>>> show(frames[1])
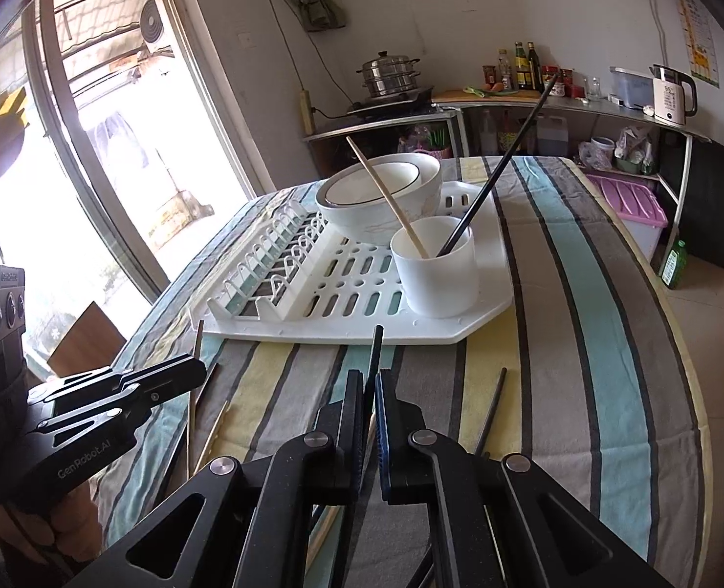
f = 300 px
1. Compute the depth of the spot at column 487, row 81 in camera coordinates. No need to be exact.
42 inches
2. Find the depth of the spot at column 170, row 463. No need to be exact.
8 inches
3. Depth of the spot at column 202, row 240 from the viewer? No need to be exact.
115 inches
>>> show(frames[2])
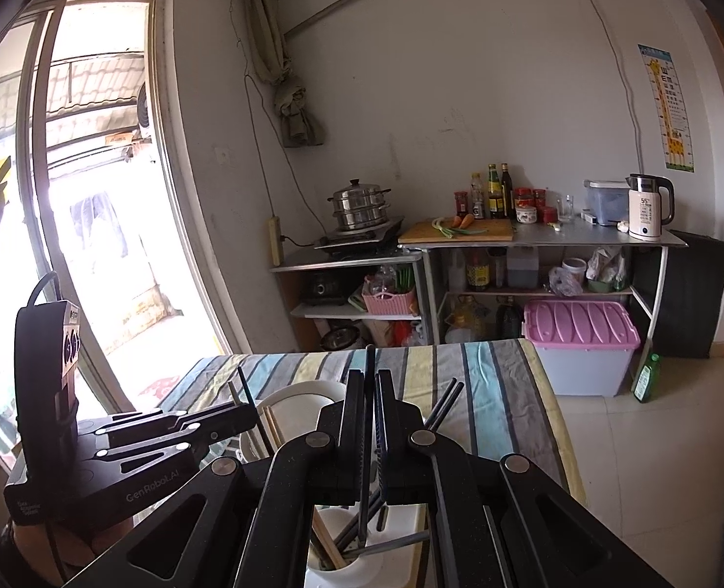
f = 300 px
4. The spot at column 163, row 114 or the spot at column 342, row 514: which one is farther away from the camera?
the spot at column 163, row 114
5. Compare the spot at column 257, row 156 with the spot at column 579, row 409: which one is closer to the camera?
the spot at column 579, row 409
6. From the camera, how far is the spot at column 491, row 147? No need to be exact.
47 inches
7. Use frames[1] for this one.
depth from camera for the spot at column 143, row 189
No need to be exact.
82 inches
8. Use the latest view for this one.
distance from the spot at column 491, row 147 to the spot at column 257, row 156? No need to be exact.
44 inches
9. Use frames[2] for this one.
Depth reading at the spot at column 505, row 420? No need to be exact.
13 inches
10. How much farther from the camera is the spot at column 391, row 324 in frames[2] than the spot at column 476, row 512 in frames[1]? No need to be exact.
61 inches
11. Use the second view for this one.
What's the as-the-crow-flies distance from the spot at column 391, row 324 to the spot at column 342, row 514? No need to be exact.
55 inches
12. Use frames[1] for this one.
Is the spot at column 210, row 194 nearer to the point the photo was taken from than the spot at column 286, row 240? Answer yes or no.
no
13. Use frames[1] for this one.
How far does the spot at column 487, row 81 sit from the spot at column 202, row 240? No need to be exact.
118 inches
